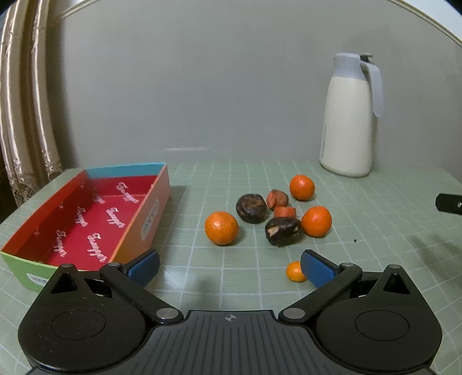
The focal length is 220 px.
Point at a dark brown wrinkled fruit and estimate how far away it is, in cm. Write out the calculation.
Position in the image: (251, 206)
Edge pixels: (236, 208), (266, 208)
Size in pixels = 266 − 236 = 30 px
Physical size ≈ 4.1 cm
Distance = focal length × physical size ÷ size in pixels = 220 × 4.1 ÷ 30 = 30.1 cm
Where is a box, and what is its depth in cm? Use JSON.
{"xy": [103, 218], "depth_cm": 28.9}
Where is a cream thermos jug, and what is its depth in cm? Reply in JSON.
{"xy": [355, 94], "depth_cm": 32.7}
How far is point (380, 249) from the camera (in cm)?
21.9
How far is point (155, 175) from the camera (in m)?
0.336
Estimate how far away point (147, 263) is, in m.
0.114
